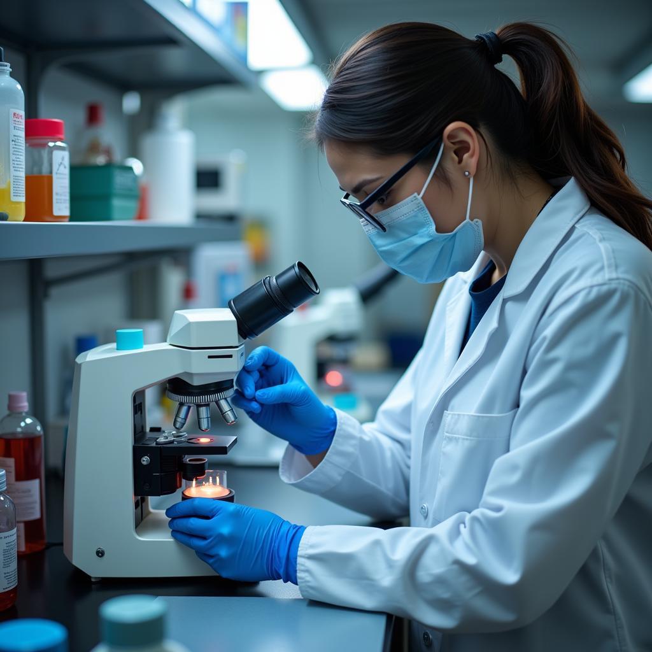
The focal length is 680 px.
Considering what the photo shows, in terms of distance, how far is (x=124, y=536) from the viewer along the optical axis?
1057 millimetres

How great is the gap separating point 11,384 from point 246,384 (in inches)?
24.0

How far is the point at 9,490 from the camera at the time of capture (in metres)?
1.17

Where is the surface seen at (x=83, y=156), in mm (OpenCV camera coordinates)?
(-605, -422, 1701)

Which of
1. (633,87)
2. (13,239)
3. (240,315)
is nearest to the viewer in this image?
(13,239)

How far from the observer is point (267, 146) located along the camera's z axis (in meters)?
5.50

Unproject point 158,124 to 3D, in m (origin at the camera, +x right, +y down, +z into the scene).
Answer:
(-0.49, -0.59, 1.99)

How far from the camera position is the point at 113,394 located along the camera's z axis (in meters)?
1.04

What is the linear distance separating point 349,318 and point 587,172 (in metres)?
1.49

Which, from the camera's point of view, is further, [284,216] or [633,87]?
[284,216]

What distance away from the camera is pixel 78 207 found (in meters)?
1.41

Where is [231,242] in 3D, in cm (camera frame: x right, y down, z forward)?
(-32, -28, 228)

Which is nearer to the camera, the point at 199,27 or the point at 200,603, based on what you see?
the point at 200,603

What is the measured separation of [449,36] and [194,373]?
2.18 ft

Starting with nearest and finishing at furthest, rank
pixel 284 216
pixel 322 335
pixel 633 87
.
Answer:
pixel 322 335, pixel 633 87, pixel 284 216

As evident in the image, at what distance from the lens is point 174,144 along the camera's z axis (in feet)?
6.45

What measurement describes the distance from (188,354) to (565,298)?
0.55m

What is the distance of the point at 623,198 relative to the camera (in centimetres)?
108

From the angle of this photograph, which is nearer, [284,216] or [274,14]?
[274,14]

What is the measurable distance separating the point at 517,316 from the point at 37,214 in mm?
801

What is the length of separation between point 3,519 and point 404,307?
4.80 meters

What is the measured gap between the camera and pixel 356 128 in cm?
105

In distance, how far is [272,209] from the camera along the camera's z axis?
17.9 ft
